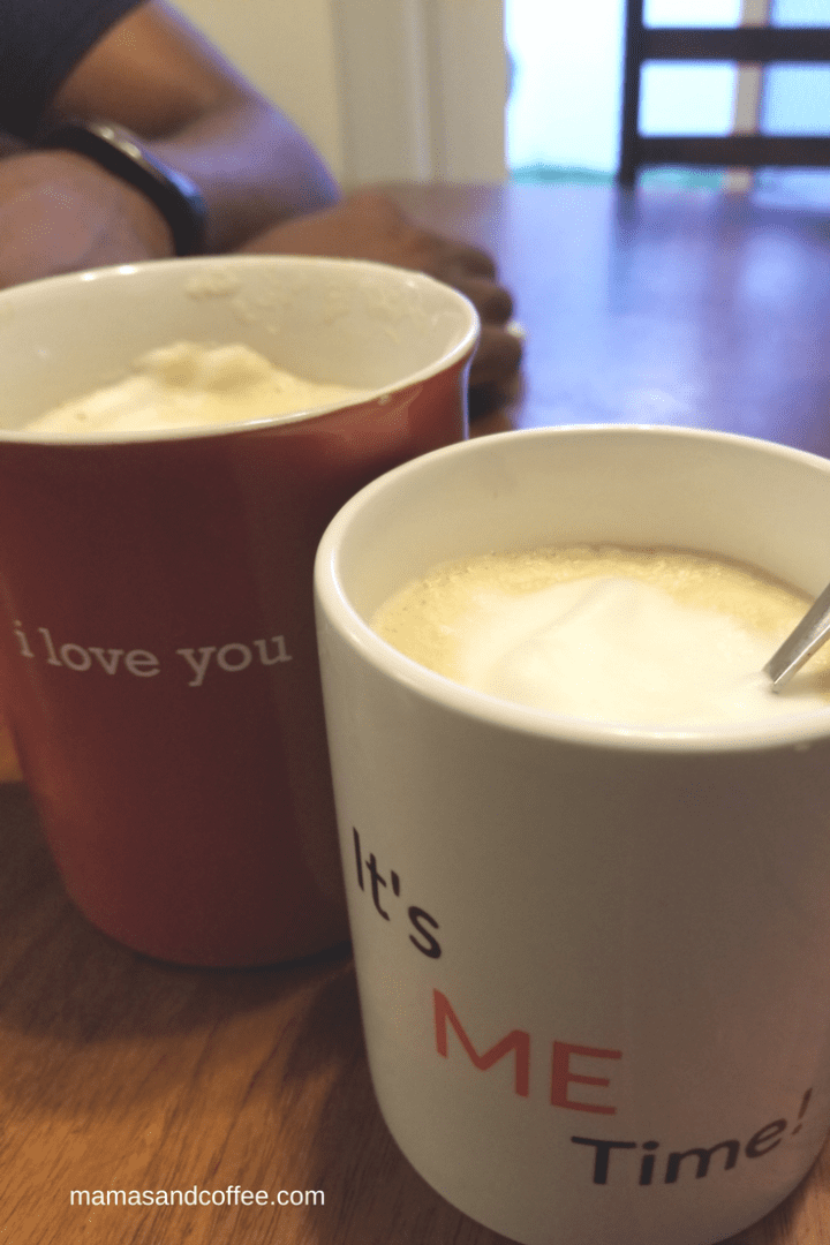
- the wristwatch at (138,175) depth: 51.6 centimeters
